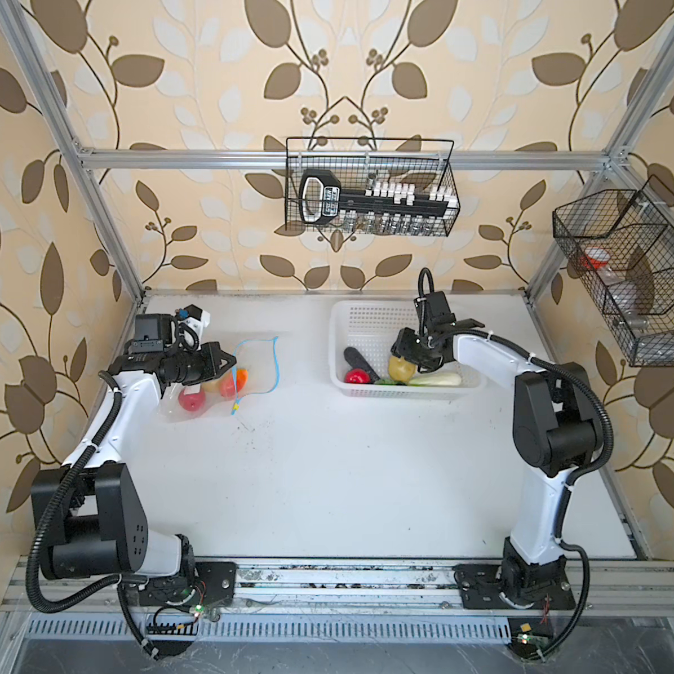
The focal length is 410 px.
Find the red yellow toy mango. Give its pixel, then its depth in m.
(234, 380), 0.847 m
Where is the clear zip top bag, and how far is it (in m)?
(256, 371), 1.070 m
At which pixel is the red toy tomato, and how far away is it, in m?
(357, 376), 0.970 m
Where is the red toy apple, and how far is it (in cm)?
(193, 402), 94.9 cm
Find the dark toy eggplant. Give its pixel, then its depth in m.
(355, 360), 1.026 m
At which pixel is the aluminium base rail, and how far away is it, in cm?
(267, 599), 73.9 cm
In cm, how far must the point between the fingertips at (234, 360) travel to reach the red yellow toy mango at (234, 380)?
4.1
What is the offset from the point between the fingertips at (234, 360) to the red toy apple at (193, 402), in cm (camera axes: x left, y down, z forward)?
11.2, 10.1, 9.3
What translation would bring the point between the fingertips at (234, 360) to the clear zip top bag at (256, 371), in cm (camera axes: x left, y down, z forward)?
-1.7, 4.1, 21.4
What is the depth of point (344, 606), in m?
0.742
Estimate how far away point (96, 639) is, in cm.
70.6
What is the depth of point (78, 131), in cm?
90.7
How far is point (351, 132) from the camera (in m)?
0.903
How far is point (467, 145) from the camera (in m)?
0.923
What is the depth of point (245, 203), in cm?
102.8
